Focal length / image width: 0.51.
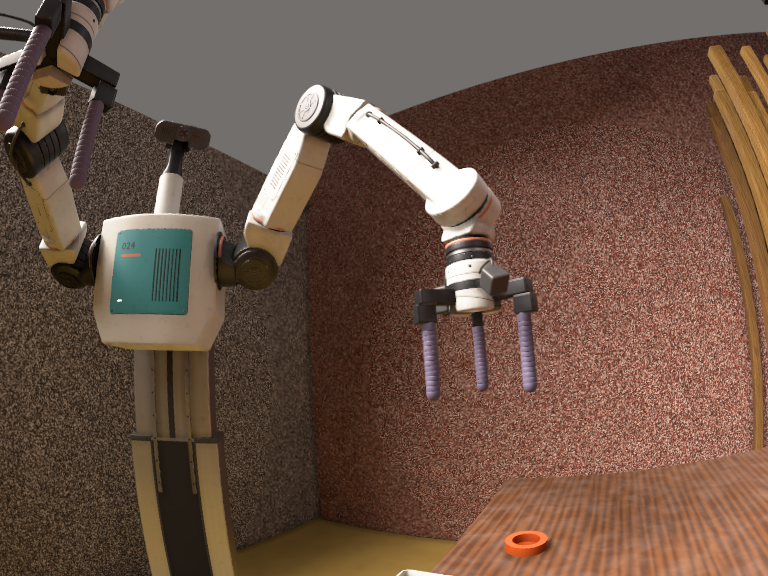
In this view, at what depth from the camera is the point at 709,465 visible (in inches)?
22.85

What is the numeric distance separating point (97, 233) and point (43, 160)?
4.019 feet

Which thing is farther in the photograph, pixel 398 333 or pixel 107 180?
pixel 398 333

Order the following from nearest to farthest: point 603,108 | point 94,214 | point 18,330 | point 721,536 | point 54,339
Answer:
point 721,536
point 18,330
point 54,339
point 94,214
point 603,108

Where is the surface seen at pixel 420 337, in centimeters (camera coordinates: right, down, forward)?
(20.9, 28.4, 221.9)

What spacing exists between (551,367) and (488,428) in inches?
18.28

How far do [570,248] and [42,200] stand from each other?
2.101 meters

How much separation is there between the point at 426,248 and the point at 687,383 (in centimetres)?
163.5

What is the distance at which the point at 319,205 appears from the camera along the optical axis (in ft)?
9.122

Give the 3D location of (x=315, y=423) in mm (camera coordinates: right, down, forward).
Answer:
(-462, 913, 2494)

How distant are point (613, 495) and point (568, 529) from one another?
0.580 feet

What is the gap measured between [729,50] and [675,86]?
0.574 meters

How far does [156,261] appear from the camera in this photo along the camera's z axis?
751mm

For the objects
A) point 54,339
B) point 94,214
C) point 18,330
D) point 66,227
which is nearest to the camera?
point 66,227

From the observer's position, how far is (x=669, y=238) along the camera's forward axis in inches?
62.84

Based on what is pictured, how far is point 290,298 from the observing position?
2590 mm

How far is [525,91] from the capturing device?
2106mm

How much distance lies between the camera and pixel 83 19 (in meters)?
0.222

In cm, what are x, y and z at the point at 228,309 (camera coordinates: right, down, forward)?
(-88.9, 12.3, 210.8)

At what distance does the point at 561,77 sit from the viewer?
1.994 metres

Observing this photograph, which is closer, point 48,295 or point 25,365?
point 25,365

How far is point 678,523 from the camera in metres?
0.404

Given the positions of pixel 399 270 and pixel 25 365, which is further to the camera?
pixel 399 270
